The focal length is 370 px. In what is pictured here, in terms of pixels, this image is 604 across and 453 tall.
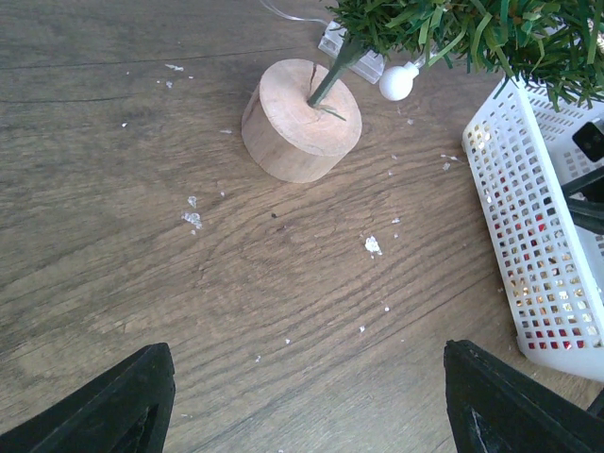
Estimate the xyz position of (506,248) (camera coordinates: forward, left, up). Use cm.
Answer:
(38.5, -21.0, -2.0)

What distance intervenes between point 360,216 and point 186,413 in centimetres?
21.6

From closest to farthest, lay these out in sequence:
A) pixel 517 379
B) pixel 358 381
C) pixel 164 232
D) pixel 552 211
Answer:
1. pixel 517 379
2. pixel 164 232
3. pixel 358 381
4. pixel 552 211

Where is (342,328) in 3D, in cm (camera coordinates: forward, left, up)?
(30.3, -3.0, -8.1)

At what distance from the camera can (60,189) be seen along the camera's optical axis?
0.245 metres

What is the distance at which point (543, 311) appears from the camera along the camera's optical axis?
0.343m

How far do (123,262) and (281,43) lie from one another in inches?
10.67

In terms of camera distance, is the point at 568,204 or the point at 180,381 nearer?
the point at 180,381

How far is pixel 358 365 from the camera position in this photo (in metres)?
0.298

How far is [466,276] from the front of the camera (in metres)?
0.386

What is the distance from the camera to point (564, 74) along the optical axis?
0.555 ft

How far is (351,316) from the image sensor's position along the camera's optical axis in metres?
0.310

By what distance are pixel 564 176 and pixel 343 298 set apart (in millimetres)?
395

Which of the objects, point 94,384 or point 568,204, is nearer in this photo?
point 94,384

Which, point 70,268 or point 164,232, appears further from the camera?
point 164,232

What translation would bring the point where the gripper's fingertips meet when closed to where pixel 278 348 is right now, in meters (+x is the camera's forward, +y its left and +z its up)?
(0.179, 0.021, -0.054)

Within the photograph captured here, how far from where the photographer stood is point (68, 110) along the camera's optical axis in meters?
0.265

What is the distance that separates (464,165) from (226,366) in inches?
14.12

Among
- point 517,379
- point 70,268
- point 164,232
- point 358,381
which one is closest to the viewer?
point 517,379

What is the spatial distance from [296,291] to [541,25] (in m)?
0.225

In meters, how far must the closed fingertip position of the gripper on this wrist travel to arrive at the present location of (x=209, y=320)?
0.180

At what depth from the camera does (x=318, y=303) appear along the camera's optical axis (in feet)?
0.987

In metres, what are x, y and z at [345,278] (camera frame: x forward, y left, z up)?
(0.320, -0.034, -0.042)

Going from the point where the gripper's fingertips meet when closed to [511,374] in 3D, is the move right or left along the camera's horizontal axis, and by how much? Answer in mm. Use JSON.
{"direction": "right", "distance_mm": 39}

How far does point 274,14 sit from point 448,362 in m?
0.405

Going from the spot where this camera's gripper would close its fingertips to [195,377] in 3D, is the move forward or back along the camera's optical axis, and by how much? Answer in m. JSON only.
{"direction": "forward", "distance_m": 0.148}

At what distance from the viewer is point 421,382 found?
31.9 cm
